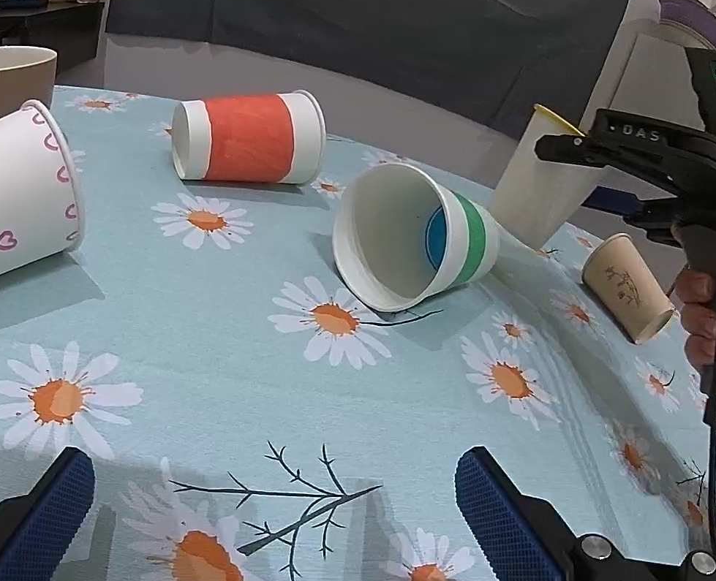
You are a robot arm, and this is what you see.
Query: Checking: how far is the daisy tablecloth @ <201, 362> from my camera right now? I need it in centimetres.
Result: 17 cm
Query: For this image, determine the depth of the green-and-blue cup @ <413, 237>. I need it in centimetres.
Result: 25 cm
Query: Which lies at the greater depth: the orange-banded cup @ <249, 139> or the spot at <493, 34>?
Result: The spot at <493, 34>
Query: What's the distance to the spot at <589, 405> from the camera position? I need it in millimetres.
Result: 252 mm
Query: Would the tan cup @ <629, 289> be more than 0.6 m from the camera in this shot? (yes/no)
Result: No
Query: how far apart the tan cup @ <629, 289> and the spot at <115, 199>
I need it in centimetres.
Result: 41 cm
